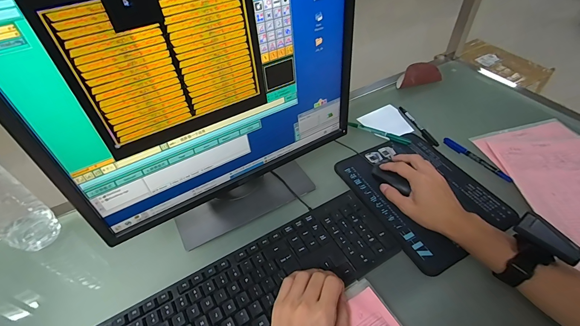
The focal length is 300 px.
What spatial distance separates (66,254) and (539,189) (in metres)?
0.855

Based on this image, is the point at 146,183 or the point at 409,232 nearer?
the point at 146,183

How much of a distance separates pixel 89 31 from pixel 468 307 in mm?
543

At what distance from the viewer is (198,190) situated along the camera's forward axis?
42.9 centimetres

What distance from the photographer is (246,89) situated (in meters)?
0.380

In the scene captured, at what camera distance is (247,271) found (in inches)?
16.52

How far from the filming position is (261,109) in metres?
0.412

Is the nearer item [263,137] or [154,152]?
[154,152]

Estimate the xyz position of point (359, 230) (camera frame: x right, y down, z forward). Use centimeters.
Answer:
(10.8, 10.5, 46.1)

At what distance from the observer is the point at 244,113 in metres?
0.403

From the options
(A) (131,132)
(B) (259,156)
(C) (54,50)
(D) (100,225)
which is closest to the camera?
(C) (54,50)

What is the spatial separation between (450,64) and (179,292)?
86.2 cm

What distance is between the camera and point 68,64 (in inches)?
10.56

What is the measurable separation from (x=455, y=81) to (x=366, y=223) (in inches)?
23.76

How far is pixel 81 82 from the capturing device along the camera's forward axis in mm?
281

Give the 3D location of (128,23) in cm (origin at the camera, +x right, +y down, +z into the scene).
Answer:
(-15.0, -12.9, 27.5)

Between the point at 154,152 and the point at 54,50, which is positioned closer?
the point at 54,50

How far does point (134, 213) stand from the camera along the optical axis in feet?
1.282

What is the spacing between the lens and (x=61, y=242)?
53.1cm

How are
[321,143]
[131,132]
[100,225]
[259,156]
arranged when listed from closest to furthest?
[131,132]
[100,225]
[259,156]
[321,143]

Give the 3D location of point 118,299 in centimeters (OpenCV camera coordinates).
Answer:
(-36.5, 29.2, 63.4)

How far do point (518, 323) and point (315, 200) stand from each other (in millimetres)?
319

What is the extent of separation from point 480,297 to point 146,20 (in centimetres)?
52.6
